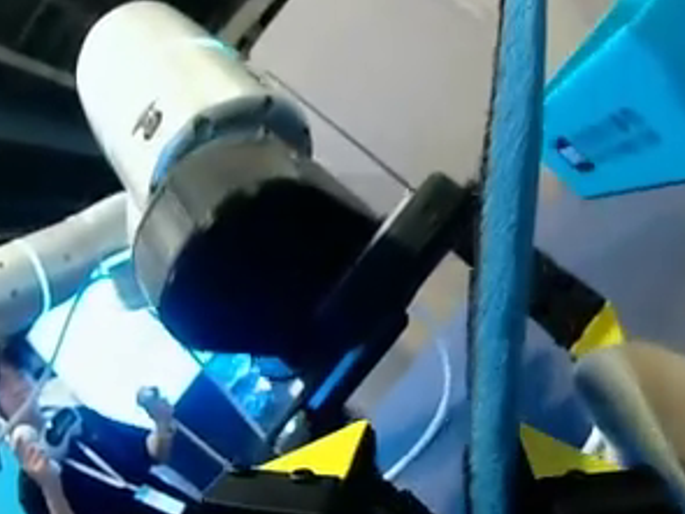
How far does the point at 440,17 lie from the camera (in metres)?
1.664

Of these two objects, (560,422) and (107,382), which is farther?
(107,382)

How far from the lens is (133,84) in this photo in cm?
23.4

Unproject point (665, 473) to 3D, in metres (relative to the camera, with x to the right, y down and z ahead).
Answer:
(0.062, 0.044, 0.074)

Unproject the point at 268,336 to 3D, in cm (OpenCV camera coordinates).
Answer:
(-2.7, 2.8, 17.3)

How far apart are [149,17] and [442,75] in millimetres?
1626

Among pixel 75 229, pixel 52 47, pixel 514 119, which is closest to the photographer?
pixel 514 119

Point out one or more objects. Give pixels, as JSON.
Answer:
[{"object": "insole", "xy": [495, 373]}]

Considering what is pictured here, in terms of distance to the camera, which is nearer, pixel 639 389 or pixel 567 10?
pixel 639 389

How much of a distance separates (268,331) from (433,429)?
0.425 m

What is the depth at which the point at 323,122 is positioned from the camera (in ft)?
6.312

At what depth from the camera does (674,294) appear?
272 millimetres

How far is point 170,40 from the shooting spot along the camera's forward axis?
24.6 centimetres

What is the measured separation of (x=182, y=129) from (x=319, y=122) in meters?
1.793

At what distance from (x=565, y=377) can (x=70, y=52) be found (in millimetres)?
5277

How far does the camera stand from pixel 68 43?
4001mm

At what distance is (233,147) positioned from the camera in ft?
0.481

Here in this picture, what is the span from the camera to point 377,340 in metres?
0.184
